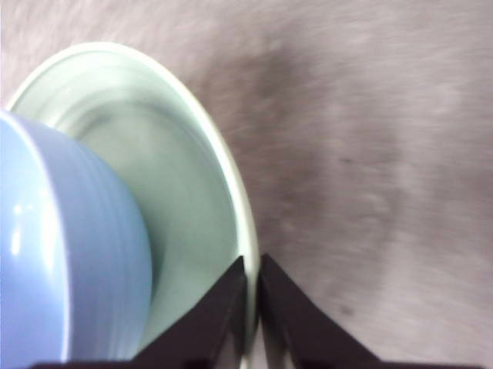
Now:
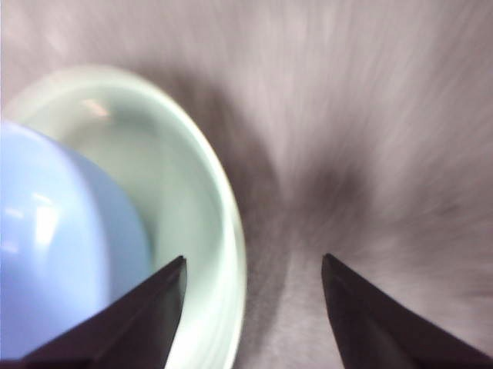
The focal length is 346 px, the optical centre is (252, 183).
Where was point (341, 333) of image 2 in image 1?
on the gripper
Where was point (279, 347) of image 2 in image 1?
hidden
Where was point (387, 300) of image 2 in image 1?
on the gripper
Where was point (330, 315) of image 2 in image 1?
on the gripper
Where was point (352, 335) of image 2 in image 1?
on the gripper
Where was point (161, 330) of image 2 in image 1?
on the gripper
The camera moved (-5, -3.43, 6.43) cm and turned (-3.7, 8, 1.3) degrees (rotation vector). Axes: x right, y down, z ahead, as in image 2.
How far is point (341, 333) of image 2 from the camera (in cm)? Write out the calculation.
In image 1: it moves with the camera, so can't triangulate
Estimated depth ≈ 10.2 cm
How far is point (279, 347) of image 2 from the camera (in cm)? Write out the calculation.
In image 1: hidden, so can't triangulate
Estimated depth ≈ 15.4 cm
